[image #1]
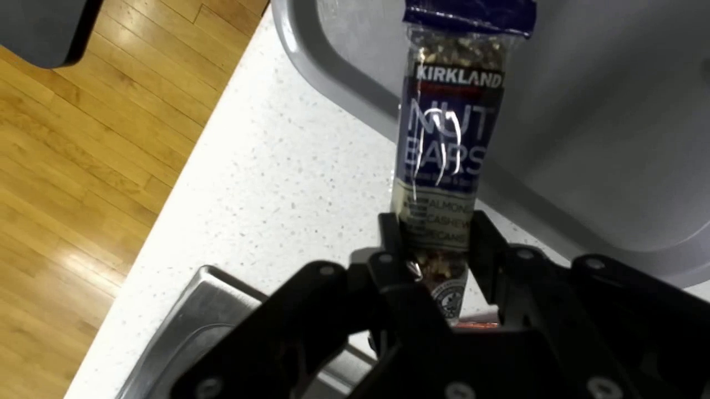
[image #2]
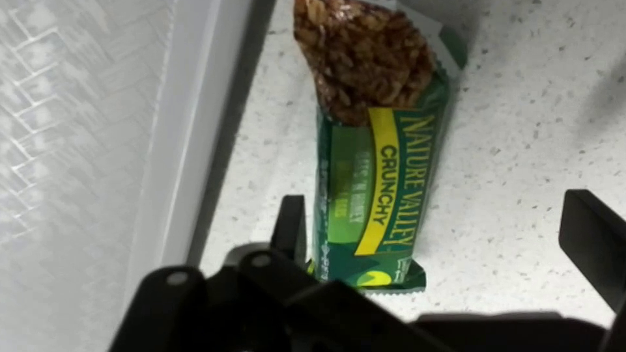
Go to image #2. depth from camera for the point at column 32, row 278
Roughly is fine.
About 8 inches.
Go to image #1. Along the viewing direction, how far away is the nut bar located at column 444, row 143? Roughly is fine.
About 6 inches.
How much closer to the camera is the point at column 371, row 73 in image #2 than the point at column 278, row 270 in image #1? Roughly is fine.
6 inches.
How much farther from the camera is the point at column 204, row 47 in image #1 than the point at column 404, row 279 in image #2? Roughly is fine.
36 inches.
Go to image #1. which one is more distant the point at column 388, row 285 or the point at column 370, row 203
The point at column 370, row 203.
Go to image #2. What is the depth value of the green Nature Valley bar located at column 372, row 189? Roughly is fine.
About 7 inches.
